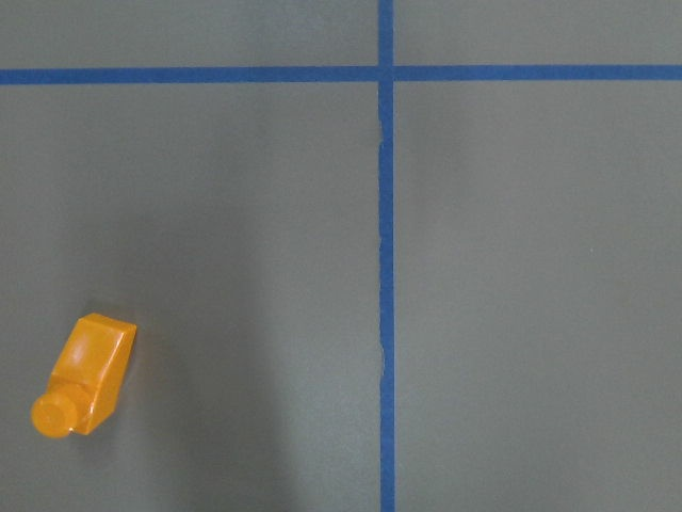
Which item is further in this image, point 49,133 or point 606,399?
point 606,399

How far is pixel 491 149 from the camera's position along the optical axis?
0.331 meters

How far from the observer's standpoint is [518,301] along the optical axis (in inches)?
13.33

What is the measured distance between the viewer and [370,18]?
32.2 cm

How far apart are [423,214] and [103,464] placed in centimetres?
27.7

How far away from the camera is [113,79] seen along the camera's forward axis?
0.320m

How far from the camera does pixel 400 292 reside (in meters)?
0.336

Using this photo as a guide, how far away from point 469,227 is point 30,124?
29.7cm

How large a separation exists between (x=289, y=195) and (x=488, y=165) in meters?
0.135

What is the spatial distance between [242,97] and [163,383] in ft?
0.652

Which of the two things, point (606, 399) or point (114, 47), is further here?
point (606, 399)

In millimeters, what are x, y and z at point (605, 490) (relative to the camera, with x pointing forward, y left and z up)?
(350, -188, -168)

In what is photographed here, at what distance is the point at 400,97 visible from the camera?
32.7 cm

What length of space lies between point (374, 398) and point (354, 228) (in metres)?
0.118

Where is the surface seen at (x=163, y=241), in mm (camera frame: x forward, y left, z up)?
(328, 119, 9)

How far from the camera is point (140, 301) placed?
1.084 feet

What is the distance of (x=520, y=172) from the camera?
0.332 metres

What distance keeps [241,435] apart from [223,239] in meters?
0.135

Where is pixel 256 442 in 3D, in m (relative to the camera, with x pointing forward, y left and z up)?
(0.339, 0.059, -0.129)

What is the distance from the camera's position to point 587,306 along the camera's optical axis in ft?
1.116
